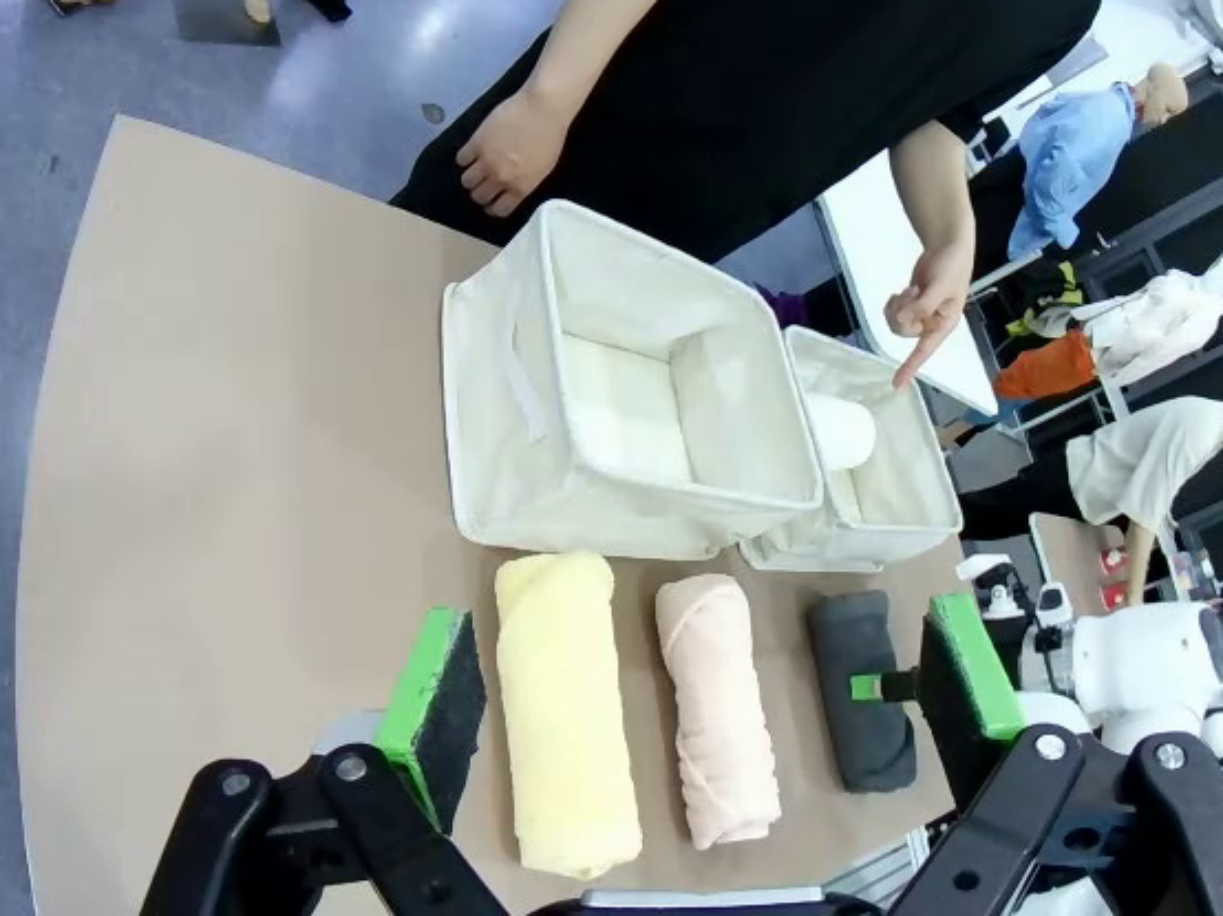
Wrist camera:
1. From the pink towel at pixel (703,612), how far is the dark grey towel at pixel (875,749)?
Best guess: 257 mm.
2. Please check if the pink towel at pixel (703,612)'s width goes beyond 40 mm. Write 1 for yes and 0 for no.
1
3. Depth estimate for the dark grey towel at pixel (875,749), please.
Depth: 701 mm.
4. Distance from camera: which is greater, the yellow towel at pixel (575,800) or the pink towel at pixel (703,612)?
The pink towel, I'd say.
